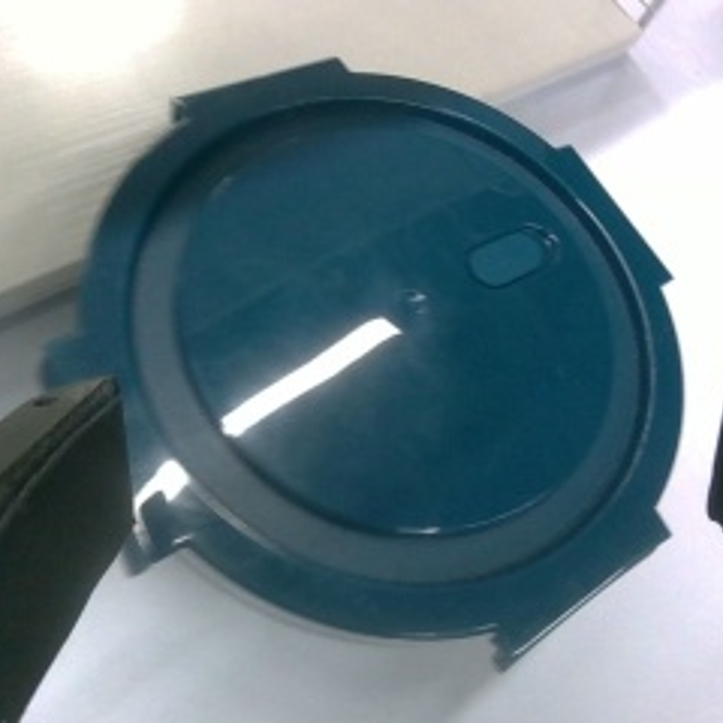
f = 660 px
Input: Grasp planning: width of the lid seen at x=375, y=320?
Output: ~14.3 centimeters.
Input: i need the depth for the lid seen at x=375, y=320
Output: ~15.2 centimeters.
